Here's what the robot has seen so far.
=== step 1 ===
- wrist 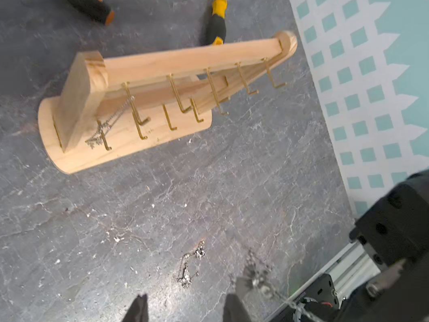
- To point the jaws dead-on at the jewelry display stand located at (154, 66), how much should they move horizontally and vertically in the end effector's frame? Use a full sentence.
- To aim the arm at the jewelry display stand located at (154, 66), jog it 0.023 meters to the left and 0.055 meters up.
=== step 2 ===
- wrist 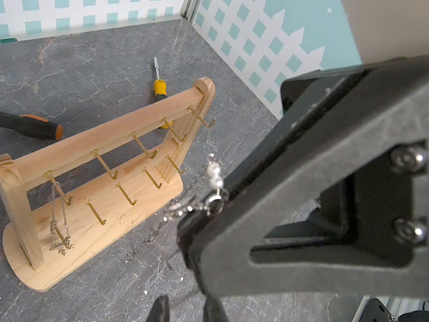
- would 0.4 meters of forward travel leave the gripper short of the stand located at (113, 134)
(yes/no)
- No.
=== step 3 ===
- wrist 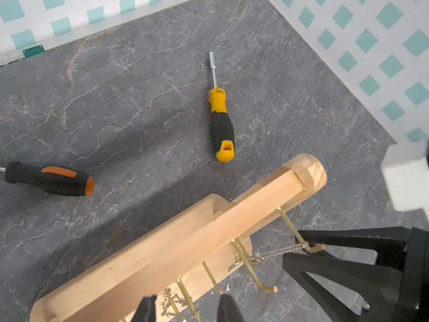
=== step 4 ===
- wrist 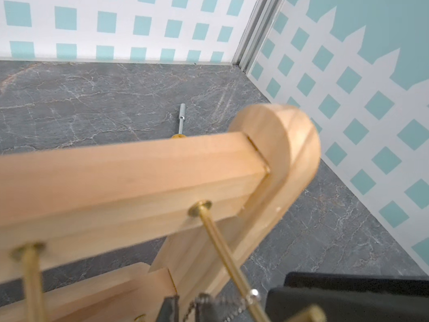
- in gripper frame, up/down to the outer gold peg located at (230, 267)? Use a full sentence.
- The up/down move of the end effector in its own frame that lines it up with the outer gold peg located at (230, 267) is 0.040 meters up.
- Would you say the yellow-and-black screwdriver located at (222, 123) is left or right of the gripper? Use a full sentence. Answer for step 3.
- The side of the gripper that the yellow-and-black screwdriver located at (222, 123) is on is the right.
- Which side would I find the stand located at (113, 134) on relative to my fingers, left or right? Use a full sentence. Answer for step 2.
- Horizontally, the stand located at (113, 134) is offset from the gripper to the left.
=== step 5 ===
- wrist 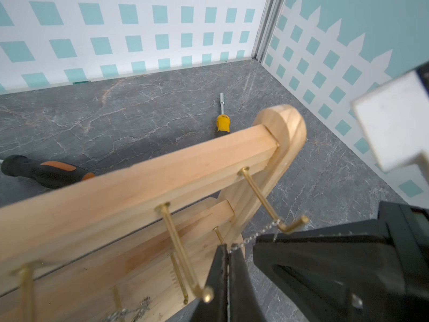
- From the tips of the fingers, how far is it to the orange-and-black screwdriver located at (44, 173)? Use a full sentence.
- Measured at the fingertips, my distance to the orange-and-black screwdriver located at (44, 173) is 0.243 meters.
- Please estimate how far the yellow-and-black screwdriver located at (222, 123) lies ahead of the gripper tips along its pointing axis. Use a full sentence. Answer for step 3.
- Projected onto the approach axis, the distance from the fingertips to the yellow-and-black screwdriver located at (222, 123) comes to 0.303 meters.
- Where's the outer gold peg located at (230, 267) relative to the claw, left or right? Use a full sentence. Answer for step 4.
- The outer gold peg located at (230, 267) is positioned to the gripper's right.
